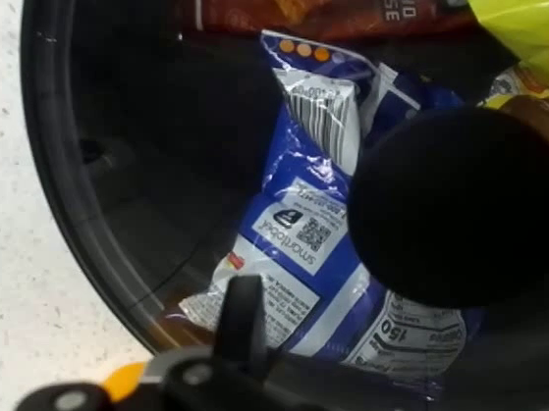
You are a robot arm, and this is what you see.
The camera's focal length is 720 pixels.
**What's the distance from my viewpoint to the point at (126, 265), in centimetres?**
28.0 centimetres

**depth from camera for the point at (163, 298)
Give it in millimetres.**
286 millimetres

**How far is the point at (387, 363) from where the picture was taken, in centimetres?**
27.9 centimetres

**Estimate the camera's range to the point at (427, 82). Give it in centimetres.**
28.2 centimetres

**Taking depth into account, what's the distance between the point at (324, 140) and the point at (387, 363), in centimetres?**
9.2 centimetres

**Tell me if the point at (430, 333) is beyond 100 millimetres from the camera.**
Yes

